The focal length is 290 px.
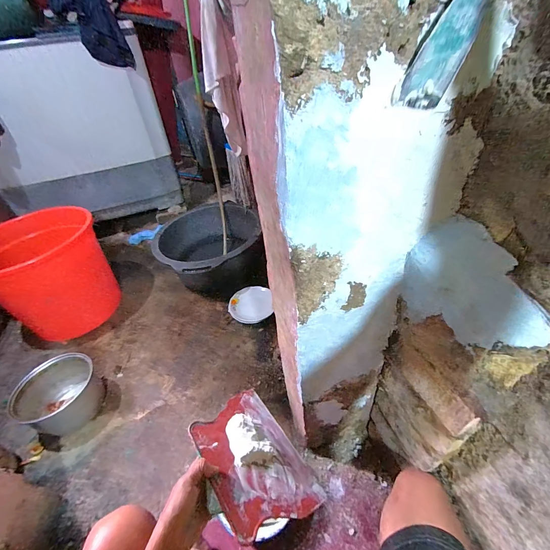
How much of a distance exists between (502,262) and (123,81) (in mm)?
1914

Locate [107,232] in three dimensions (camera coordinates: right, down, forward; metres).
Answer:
(-1.079, -0.272, 1.885)

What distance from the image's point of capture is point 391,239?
15.05 inches

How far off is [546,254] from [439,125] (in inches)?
6.73

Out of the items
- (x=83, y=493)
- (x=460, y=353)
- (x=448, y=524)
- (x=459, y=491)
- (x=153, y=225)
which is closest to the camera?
(x=460, y=353)

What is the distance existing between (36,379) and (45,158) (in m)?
1.266

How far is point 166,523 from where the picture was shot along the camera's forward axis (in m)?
0.362

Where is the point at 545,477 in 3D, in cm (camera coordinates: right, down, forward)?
(34.7, 26.0, 37.6)

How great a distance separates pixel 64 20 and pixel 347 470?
82.18 inches

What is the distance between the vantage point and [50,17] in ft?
4.297

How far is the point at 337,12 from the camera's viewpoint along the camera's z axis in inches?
8.70

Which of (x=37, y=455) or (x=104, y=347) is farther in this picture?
(x=104, y=347)

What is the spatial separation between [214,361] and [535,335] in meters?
0.996

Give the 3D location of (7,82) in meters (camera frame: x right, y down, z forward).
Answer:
(-1.232, -0.889, 1.350)

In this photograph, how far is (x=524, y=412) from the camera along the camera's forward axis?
0.378m

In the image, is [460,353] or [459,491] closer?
[460,353]

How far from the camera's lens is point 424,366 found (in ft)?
1.544

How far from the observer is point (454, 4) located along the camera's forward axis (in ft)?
0.720

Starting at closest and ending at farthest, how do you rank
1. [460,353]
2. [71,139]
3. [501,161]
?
[501,161]
[460,353]
[71,139]

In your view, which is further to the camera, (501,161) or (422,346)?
(422,346)

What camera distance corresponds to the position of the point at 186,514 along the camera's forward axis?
38.1cm

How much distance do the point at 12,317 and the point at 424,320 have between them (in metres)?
1.460

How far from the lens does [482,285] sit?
0.355 m
